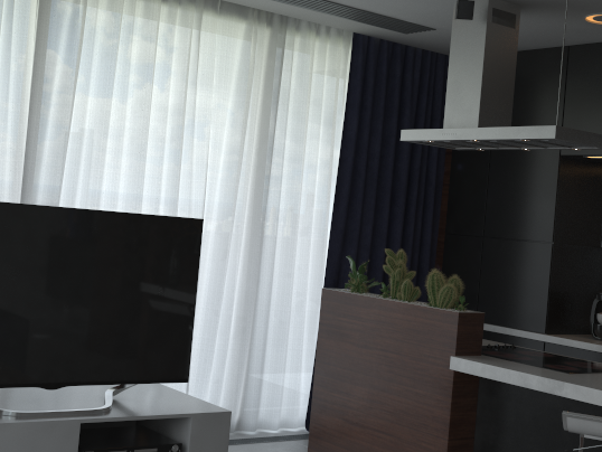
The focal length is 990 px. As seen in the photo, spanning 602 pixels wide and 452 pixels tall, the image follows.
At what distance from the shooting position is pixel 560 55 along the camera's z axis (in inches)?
242

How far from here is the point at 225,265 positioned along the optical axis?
19.2ft

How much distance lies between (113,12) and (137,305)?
1982mm

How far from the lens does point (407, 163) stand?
21.7 ft

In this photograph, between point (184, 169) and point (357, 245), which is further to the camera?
point (357, 245)

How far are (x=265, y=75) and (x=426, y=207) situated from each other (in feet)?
5.10

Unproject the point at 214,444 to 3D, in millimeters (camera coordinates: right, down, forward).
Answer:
(-357, 900, 4111)

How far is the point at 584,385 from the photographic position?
13.2 ft

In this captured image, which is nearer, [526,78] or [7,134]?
[7,134]

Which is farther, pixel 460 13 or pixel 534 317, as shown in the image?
pixel 534 317

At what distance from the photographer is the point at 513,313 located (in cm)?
631

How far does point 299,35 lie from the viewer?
618 cm

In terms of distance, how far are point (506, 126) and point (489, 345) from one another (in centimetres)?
113

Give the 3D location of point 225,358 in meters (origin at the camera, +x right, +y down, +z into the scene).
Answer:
(-0.45, 0.79, 5.93)

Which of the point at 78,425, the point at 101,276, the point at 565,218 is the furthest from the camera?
the point at 565,218

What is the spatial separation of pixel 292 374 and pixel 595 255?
2.08 meters

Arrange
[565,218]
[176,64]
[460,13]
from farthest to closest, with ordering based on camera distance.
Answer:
1. [565,218]
2. [176,64]
3. [460,13]

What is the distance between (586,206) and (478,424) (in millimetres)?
2132

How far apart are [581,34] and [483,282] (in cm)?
174

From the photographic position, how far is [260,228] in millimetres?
6003

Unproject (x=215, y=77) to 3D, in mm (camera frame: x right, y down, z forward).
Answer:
(-506, -876, 5808)

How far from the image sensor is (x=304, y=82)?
6.14 metres

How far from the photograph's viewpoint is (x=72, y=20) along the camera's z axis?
523 centimetres
